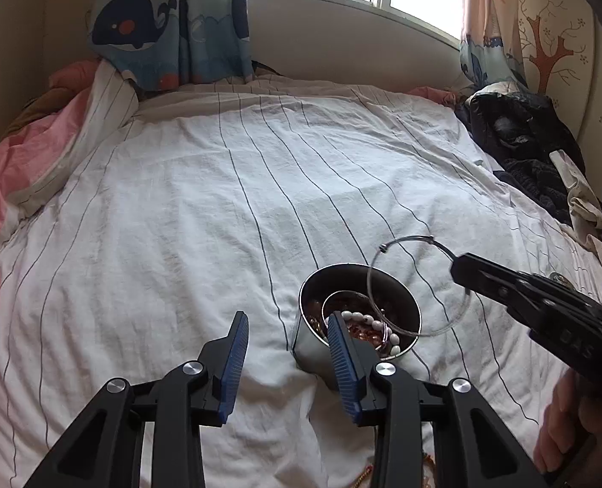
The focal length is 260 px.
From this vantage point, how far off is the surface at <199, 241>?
Approximately 255 millimeters
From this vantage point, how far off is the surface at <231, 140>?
Approximately 489 millimeters
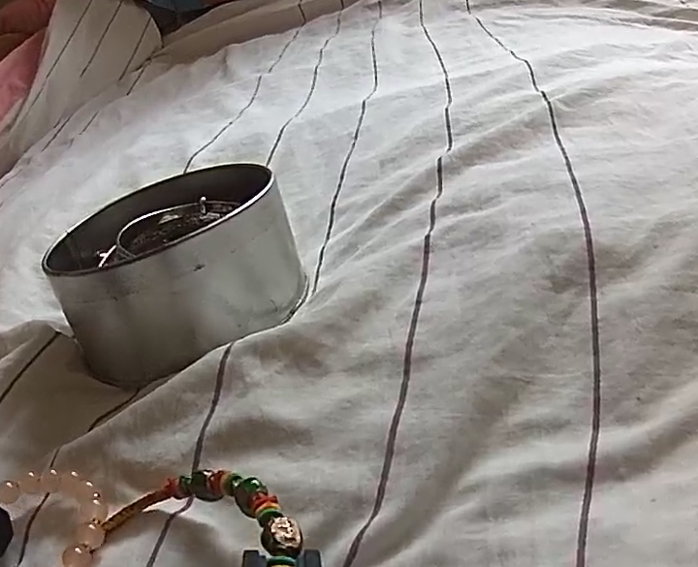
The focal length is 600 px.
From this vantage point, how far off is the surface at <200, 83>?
Approximately 680 millimeters
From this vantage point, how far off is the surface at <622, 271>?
Approximately 165 millimeters
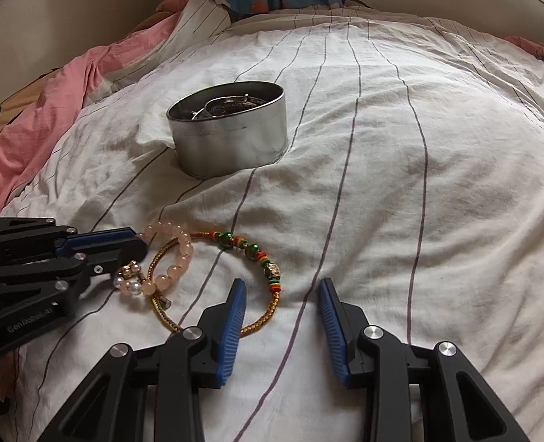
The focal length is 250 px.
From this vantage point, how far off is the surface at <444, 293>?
Approximately 96 millimeters
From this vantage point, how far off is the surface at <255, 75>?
Approximately 309 millimeters
